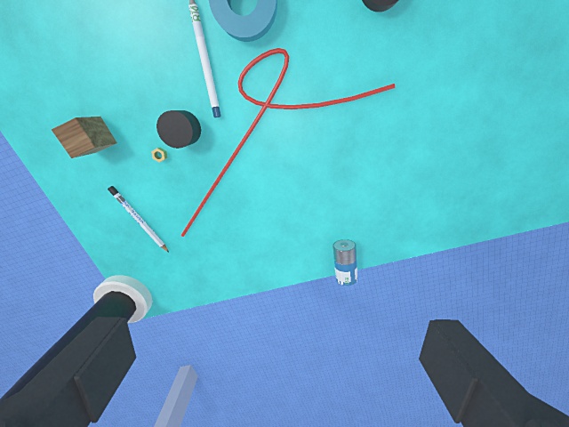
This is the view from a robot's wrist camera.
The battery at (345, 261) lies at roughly 36 cm from the camera.
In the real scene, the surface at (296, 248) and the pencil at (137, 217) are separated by 24 cm, point to point.
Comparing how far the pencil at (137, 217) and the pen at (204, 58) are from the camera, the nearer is the pen.
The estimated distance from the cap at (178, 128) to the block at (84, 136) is 11 cm.
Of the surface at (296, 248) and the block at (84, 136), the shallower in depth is the block at (84, 136).
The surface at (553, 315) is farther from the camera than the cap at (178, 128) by 90 cm.
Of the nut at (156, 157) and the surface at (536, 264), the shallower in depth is the nut at (156, 157).
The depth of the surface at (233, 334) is 132 cm.
